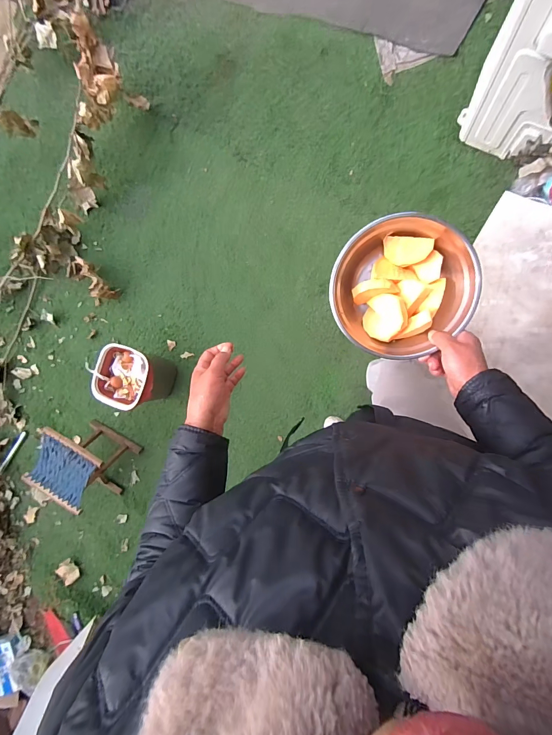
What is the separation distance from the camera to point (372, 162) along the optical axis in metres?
1.383

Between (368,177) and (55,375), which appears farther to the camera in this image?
(55,375)

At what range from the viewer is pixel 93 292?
60.29 inches

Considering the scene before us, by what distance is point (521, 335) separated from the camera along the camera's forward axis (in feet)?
4.192

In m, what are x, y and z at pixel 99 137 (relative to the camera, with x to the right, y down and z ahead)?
(-0.842, -1.102, 1.636)

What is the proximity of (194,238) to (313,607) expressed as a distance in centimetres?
160.2

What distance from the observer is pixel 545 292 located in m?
1.242

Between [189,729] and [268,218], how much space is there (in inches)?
61.91

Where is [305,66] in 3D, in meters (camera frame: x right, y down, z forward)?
(0.126, -1.272, 1.443)

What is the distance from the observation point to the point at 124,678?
0.194 metres

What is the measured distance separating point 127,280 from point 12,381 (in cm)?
77.8

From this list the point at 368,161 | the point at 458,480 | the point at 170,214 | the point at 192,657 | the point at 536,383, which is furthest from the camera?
the point at 170,214

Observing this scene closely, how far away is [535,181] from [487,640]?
1.580 metres

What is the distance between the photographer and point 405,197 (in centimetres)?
138.9

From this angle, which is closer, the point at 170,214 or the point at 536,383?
the point at 536,383

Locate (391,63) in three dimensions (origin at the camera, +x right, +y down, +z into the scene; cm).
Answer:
(46.4, -121.8, 137.1)

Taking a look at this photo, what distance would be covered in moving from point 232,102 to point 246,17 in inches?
15.25

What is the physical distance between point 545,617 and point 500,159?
1608mm

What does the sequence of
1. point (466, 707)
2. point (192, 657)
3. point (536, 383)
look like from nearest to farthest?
point (466, 707)
point (192, 657)
point (536, 383)

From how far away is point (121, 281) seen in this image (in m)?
1.616

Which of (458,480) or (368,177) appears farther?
(368,177)

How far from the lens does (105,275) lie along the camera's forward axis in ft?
5.343

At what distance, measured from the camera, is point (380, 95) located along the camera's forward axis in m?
1.381
